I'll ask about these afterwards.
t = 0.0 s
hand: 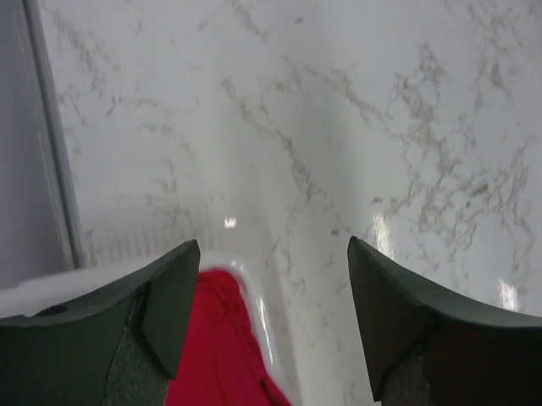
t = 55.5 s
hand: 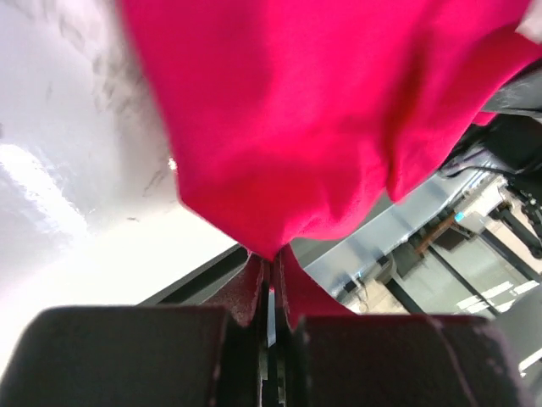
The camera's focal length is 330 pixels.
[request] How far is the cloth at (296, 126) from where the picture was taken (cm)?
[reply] 14.2 cm
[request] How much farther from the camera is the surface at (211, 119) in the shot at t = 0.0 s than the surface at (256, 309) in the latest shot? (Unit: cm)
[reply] 30.6 cm
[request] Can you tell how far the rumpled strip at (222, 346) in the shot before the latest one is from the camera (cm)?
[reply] 34.2 cm
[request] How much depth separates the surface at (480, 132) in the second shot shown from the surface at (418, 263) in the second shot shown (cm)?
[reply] 376.5 cm
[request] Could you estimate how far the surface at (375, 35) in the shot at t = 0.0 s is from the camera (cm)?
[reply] 38.5 cm
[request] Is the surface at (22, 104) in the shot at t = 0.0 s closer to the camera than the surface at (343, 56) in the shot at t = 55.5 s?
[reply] no
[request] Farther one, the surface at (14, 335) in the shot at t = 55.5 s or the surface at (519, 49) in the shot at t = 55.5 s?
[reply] the surface at (519, 49) in the shot at t = 55.5 s
